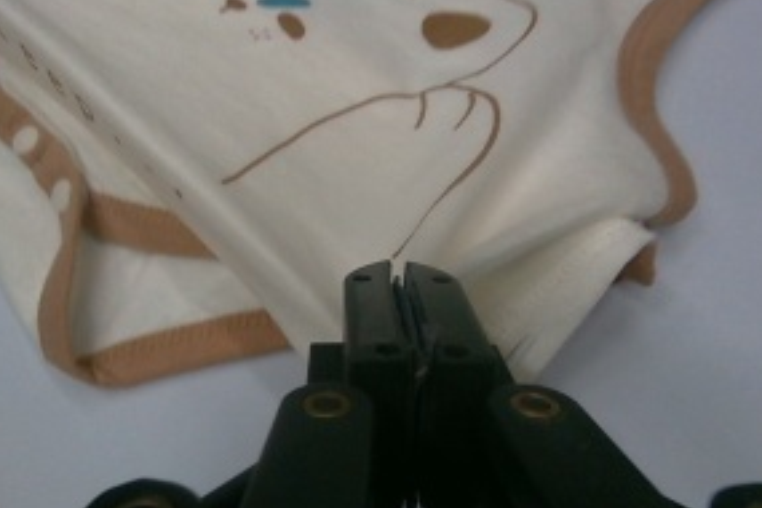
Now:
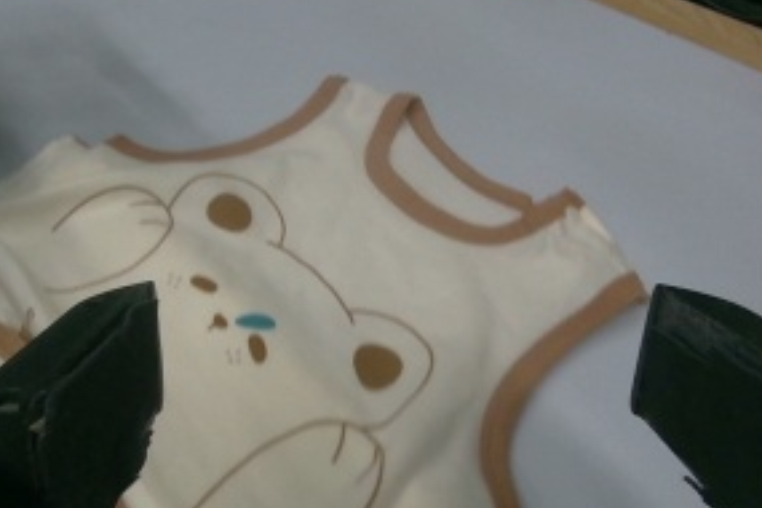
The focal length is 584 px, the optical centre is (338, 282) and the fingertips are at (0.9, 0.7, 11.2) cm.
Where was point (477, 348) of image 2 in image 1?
out of view
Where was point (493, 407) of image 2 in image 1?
[627, 51]
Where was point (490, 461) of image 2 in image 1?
[636, 110]
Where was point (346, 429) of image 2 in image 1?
[426, 96]
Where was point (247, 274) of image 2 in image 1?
out of view
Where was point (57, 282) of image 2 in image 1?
out of view
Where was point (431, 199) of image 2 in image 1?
out of view
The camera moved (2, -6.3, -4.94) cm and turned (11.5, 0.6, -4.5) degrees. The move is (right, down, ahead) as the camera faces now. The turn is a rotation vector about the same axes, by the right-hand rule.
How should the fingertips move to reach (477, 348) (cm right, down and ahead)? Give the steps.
Match in image 1: out of view, so can't triangulate
Depth ≈ 24.2 cm
Right of the camera = (x − centre x) × depth / focal length = (477 − 338) × 24.2 / 584 = 5.8 cm
Down from the camera = (y − centre y) × depth / focal length = (348 − 282) × 24.2 / 584 = 2.7 cm
From the fingertips = (right, down, depth) − fingertips = (5.8, 2.7, 24.2) − (0.9, 0.7, 11.2) = (4.9, 2.0, 13.0) cm
Is that point where the fingertips would close? no
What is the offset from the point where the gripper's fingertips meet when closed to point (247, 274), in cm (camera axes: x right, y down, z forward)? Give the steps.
Match in image 1: out of view, so can't triangulate
Depth ≈ 27.2 cm
Right of the camera = (x − centre x) × depth / focal length = (247 − 338) × 27.2 / 584 = -4.2 cm
Down from the camera = (y − centre y) × depth / focal length = (274 − 282) × 27.2 / 584 = -0.4 cm
From the fingertips = (right, down, depth) − fingertips = (-4.2, -0.4, 27.2) − (0.9, 0.7, 11.2) = (-5.1, -1.1, 16.0) cm
Is that point where the fingertips would close? no
